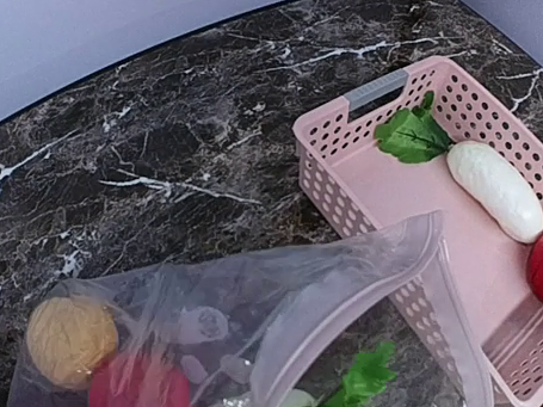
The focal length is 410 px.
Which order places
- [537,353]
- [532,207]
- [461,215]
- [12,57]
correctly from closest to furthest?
[537,353] < [532,207] < [461,215] < [12,57]

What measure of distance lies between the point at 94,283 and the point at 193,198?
0.125 m

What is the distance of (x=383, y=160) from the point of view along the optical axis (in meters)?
0.421

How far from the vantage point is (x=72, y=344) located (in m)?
0.269

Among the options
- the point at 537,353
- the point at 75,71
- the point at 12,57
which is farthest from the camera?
the point at 75,71

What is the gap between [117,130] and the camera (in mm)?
439

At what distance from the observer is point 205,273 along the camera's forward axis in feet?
1.154

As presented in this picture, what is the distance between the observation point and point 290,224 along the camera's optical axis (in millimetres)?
383

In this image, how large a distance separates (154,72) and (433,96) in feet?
1.114

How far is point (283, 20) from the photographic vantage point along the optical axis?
54.9 cm

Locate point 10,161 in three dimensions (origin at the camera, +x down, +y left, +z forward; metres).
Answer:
(-0.053, 0.309, 0.417)

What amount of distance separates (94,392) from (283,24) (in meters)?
0.506

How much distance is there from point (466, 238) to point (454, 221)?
0.021 metres

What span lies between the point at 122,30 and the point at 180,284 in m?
0.359

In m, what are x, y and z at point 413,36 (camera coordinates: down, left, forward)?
(-0.245, -0.209, 0.545)

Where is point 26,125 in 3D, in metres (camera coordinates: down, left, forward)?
(-0.101, 0.306, 0.446)

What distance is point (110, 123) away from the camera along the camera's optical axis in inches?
17.51

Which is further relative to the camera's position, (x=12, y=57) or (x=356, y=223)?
(x=12, y=57)

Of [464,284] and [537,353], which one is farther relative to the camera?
[464,284]

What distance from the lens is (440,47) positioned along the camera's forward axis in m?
0.537

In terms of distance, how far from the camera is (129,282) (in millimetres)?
347

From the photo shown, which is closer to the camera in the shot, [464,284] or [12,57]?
[464,284]

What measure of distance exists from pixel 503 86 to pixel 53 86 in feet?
2.044
